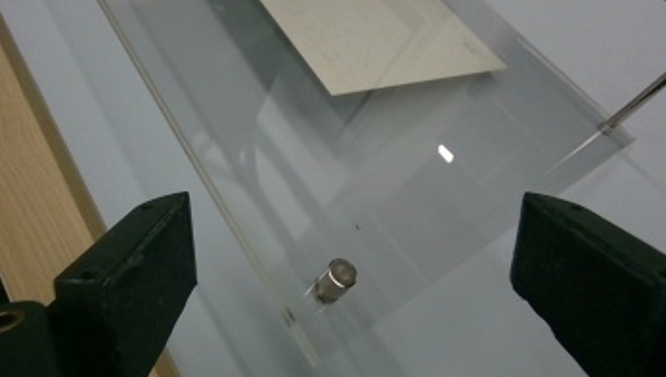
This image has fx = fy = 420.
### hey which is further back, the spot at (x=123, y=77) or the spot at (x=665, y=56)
The spot at (x=665, y=56), I'd say.

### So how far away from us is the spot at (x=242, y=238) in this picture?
About 15.4 cm from the camera.

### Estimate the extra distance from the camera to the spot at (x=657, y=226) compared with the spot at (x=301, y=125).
Something like 2.9 cm.

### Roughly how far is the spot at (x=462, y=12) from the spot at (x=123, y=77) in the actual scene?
They're about 21.7 cm apart.

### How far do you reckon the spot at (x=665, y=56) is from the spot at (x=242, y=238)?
About 35.8 cm, straight-line.

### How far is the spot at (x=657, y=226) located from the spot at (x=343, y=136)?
They're about 16.9 cm apart.

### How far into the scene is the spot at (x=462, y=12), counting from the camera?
I'd say 28.0 cm.

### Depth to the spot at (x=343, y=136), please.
It's about 19.1 cm away.

